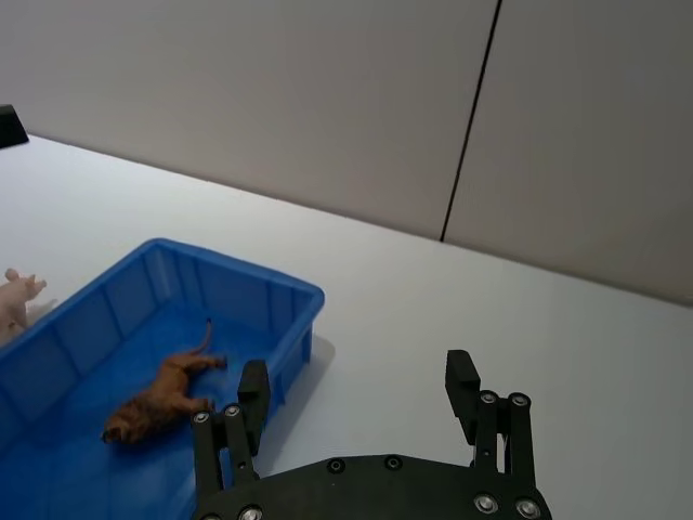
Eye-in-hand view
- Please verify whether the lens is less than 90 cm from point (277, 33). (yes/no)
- yes
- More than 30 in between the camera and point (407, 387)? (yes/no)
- no
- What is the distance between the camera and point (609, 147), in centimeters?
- Approximately 42.1 cm.
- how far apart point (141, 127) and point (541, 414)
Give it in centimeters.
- About 63.7 cm apart.
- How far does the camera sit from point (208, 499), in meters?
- It's 0.107 m away.
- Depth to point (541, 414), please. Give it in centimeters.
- Point (541, 414) sits about 35.5 cm away.
